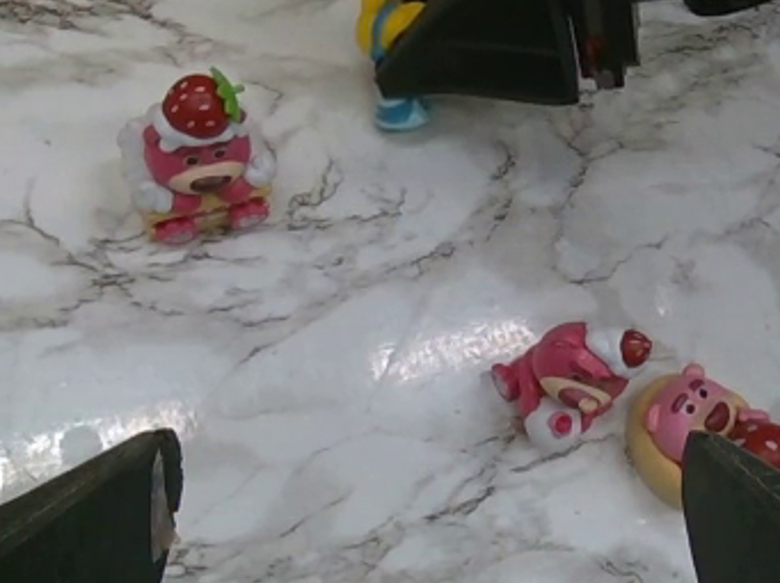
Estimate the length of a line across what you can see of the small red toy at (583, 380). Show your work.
True size ≈ 3.7 cm
Opposite edges: (549, 331), (605, 411)
Apparent size = √((605 − 549)² + (411 − 331)²) = 98 px
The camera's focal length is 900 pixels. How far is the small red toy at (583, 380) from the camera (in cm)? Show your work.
Distance from the camera = focal length × true size ÷ apparent size = 900 × 3.7 ÷ 98 = 34.0 cm
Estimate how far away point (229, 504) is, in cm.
33.0
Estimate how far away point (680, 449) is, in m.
0.353
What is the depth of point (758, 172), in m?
0.431
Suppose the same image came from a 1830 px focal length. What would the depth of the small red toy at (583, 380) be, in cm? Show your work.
Distance from the camera = focal length × true size ÷ apparent size = 1830 × 3.7 ÷ 98 = 69.1 cm
